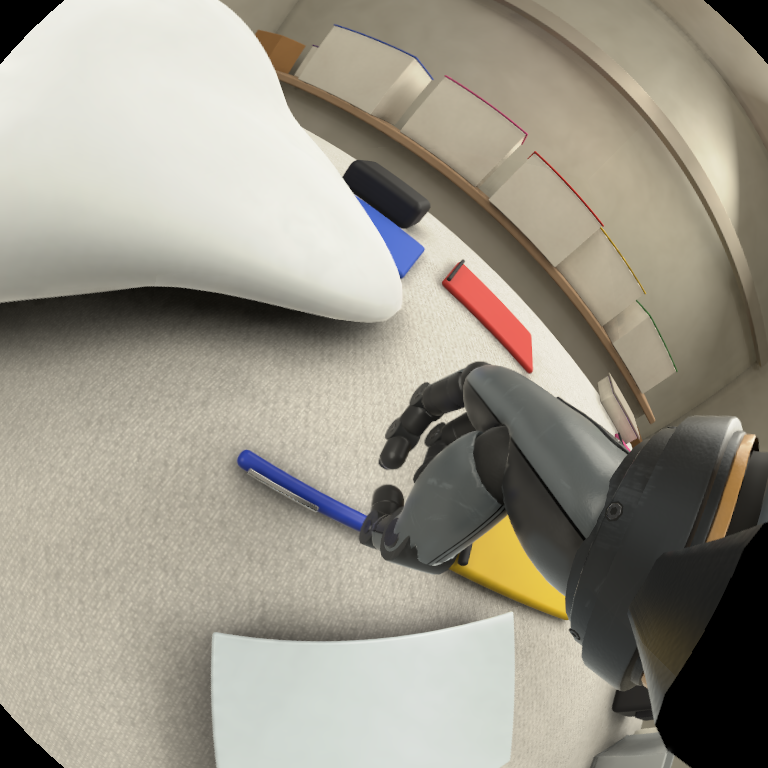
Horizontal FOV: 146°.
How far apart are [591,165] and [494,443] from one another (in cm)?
206.3

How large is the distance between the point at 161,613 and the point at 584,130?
2249 millimetres

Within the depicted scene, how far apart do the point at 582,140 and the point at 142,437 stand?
216.2 centimetres

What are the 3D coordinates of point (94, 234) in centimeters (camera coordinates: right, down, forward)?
(-13.8, -7.1, 8.3)

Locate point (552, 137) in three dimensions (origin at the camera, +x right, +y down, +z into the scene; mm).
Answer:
(982, -1436, 1138)

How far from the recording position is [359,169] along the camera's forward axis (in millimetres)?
483

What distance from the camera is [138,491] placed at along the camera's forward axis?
4.94 inches

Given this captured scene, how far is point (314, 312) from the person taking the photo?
0.213 m

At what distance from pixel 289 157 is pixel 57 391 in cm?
25.7

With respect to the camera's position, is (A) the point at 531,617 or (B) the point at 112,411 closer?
(B) the point at 112,411

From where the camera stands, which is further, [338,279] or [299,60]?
[299,60]

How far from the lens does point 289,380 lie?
0.230 metres

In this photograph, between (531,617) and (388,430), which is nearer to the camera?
(388,430)

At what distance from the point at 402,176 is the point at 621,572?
4.501 ft

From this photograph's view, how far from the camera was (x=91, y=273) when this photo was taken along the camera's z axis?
9.5cm

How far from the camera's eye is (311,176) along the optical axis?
0.219 m

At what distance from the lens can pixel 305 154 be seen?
0.784 ft

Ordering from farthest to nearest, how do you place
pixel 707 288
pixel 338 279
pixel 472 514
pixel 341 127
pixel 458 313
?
pixel 707 288 → pixel 341 127 → pixel 458 313 → pixel 338 279 → pixel 472 514

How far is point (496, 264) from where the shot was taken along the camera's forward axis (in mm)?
1162

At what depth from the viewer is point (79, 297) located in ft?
0.469

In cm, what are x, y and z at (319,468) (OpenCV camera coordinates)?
(-4.6, 6.0, 20.6)

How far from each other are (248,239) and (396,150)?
1.232m

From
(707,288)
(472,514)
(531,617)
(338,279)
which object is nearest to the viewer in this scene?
(472,514)
